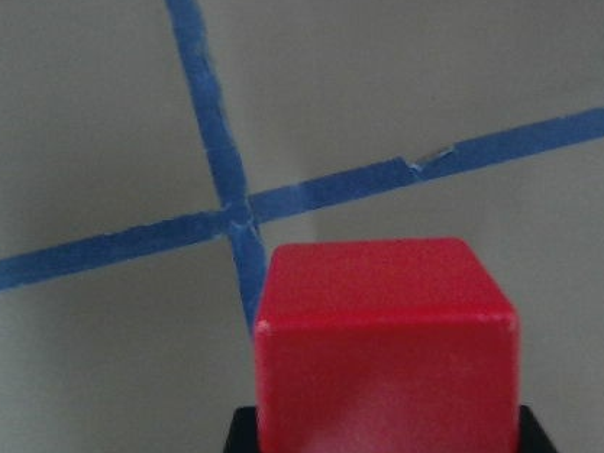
So how far away from us is the surface at column 510, row 407 in this picture?
(1) 13 cm (2) 9 cm
Answer:
1
Find out if the surface at column 19, row 16 is farther than 10 cm from the camera
(1) No (2) Yes
Answer:
2
I'm trying to figure out if the surface at column 54, row 84 or the surface at column 394, row 336 is closer to the camera. Which?
(1) the surface at column 54, row 84 (2) the surface at column 394, row 336
Answer:
2
Could you figure out which of the surface at column 554, row 405 and the surface at column 36, row 65 is farther away?
(1) the surface at column 36, row 65 (2) the surface at column 554, row 405
Answer:
2
How far does the surface at column 335, row 148 lie from the point of view of this shot?
(1) 7 cm (2) 4 cm (3) 21 cm (4) 12 cm
Answer:
3
What's the length of the vector from the surface at column 394, row 336 to the surface at column 19, row 16?
(1) 24 cm (2) 14 cm (3) 9 cm
Answer:
2
